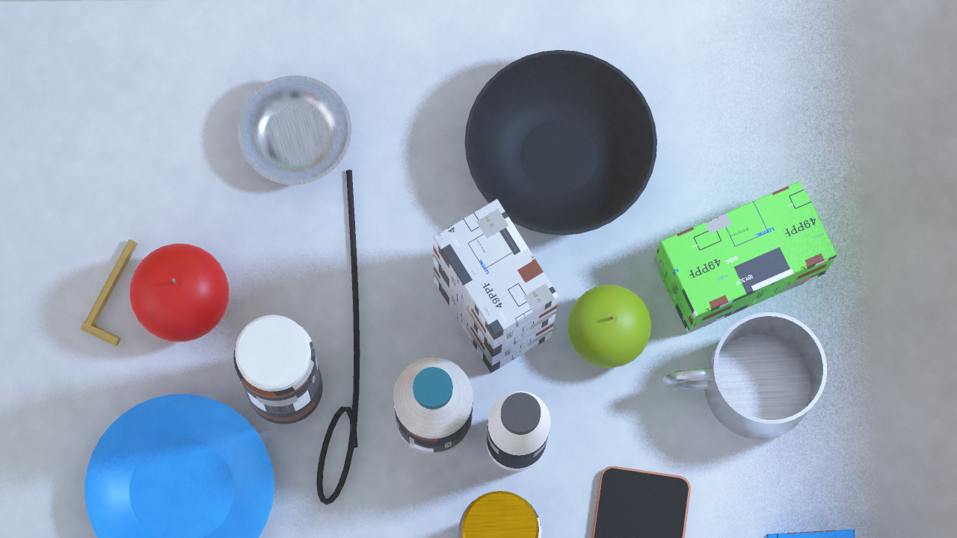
What distance is the box at pixel column 744, row 256 from the camera at? Round it.
7 feet.

Estimate the true distance between the box at pixel column 744, row 256 and the point at column 346, row 115. Round it.
1 foot.

Where along the depth axis is the mug at pixel column 759, row 376, counting from the camera? Round it.
7 feet.

For this image, determine the depth of the hex key at pixel column 105, row 296. Round it.
7 feet.

How far from the camera would you say the point at column 134, row 258 is? Round it.
7 feet.

what is distance of the point at column 745, row 400 to the camera
Round it.
7 feet.

